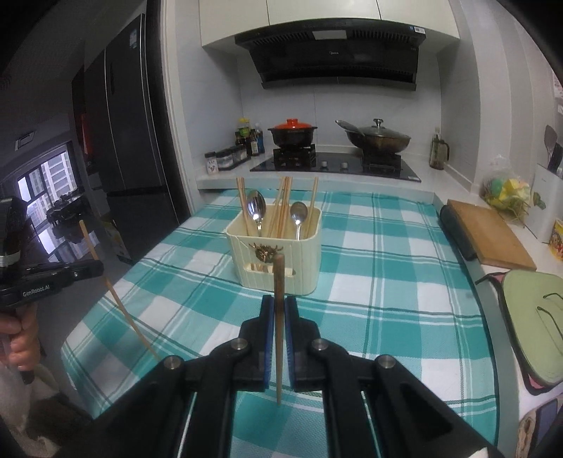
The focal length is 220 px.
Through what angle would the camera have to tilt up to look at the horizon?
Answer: 30°
